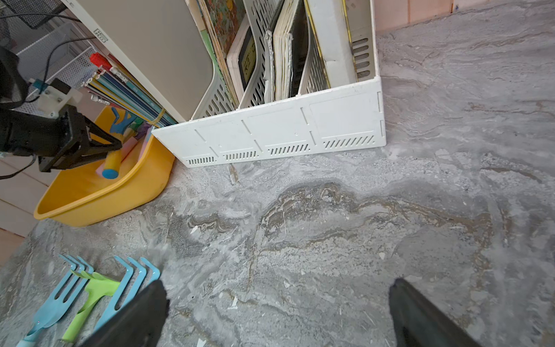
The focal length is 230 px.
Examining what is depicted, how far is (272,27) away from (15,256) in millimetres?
698

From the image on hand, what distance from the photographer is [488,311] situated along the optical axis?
0.173m

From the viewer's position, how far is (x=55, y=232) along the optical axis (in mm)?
503

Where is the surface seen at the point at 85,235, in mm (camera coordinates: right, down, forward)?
(-363, 108, 449)

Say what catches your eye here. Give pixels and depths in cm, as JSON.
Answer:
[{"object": "white file organizer", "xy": [285, 136], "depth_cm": 30.6}]

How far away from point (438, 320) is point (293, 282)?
0.603ft

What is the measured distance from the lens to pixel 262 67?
356 mm

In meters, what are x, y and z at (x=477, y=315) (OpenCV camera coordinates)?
(0.147, 0.097, 0.174)

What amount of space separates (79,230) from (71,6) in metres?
0.396

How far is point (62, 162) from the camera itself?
1.233ft

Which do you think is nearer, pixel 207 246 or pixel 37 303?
pixel 207 246

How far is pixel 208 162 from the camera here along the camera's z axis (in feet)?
1.308

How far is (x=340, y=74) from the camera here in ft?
0.921

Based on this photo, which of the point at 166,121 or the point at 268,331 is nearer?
the point at 268,331

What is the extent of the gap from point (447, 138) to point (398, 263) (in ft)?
0.477

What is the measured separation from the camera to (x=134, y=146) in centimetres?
53.0

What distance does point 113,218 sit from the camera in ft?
1.449

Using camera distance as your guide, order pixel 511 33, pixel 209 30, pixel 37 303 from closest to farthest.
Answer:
pixel 209 30, pixel 511 33, pixel 37 303
